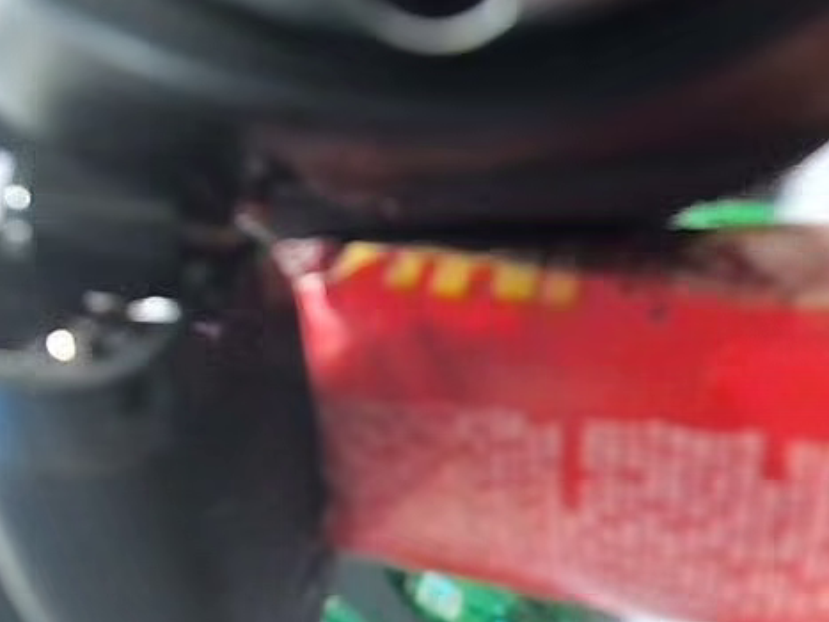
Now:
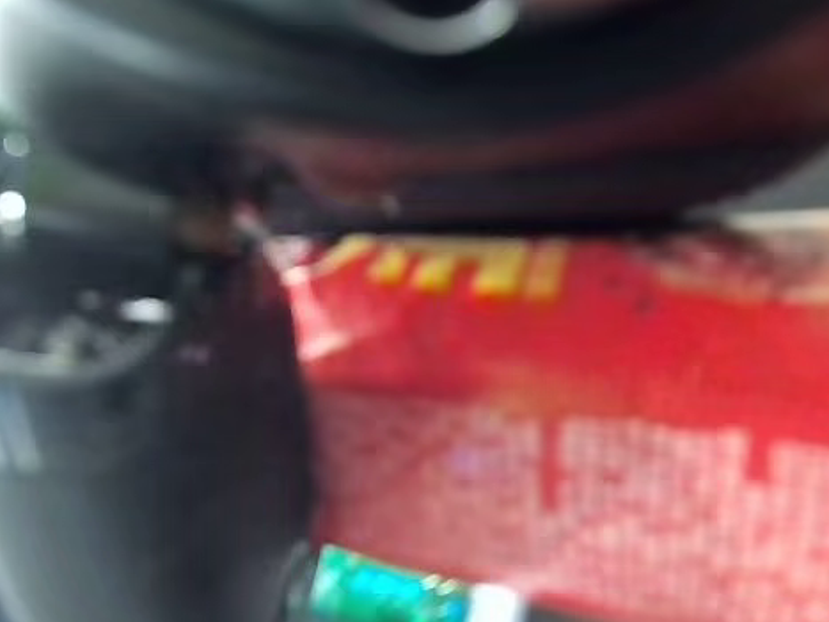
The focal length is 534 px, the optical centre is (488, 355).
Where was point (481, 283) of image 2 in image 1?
moved
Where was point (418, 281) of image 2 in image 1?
moved
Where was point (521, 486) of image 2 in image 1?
moved
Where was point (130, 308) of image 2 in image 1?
moved
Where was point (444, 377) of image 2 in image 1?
moved
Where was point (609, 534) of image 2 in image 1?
moved
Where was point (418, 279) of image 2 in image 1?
moved
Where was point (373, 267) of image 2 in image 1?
moved
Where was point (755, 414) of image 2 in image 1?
moved
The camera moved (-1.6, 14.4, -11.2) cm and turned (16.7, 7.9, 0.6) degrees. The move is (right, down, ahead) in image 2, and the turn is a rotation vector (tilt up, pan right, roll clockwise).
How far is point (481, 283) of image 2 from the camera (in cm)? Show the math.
Same point in image 1: it moved, so can't triangulate
Estimated depth ~ 7.5 cm
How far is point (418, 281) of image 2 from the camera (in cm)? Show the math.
Same point in image 1: it moved, so can't triangulate
Estimated depth ~ 7.7 cm
